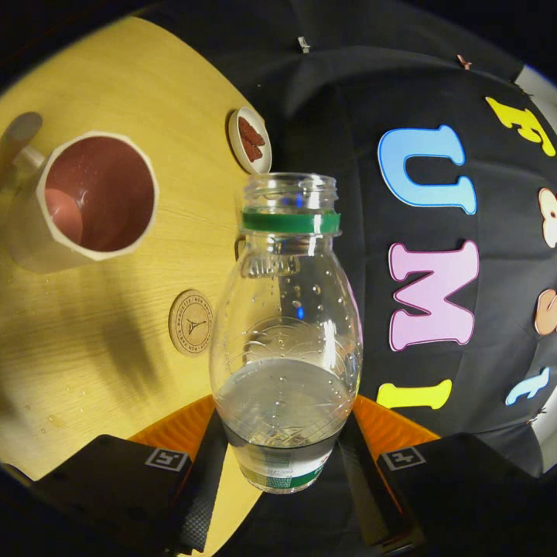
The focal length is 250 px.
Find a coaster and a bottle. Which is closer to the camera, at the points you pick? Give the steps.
Coaster: at (191, 322), depth ≈ 31.1 cm
Bottle: at (285, 325), depth ≈ 8.3 cm
Comparison: 8.3 < 31.1
Answer: bottle
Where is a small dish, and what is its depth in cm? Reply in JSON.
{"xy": [250, 140], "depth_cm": 52.2}
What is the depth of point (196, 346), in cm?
30.9
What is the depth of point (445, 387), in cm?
67.0
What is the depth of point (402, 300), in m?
0.664
